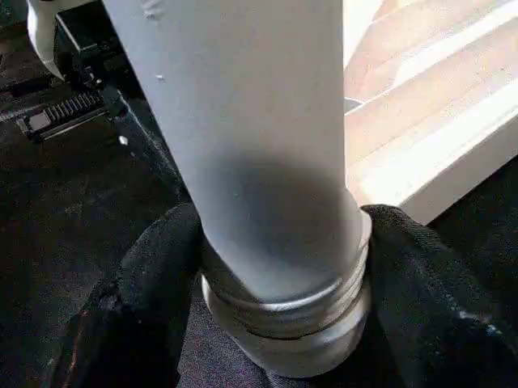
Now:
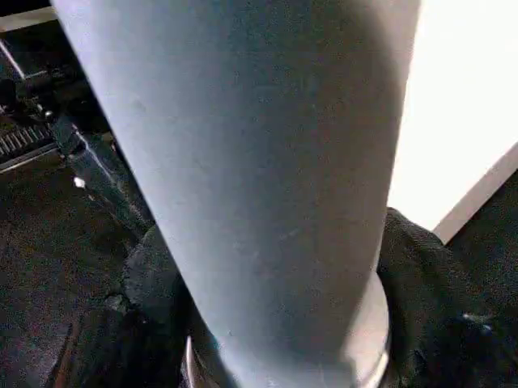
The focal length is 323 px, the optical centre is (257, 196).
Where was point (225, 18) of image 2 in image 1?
out of view
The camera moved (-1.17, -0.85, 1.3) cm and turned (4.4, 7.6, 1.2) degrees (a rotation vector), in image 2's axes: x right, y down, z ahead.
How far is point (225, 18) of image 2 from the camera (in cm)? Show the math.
Same point in image 1: out of view, so can't triangulate
Depth by eye ≈ 3.7 cm
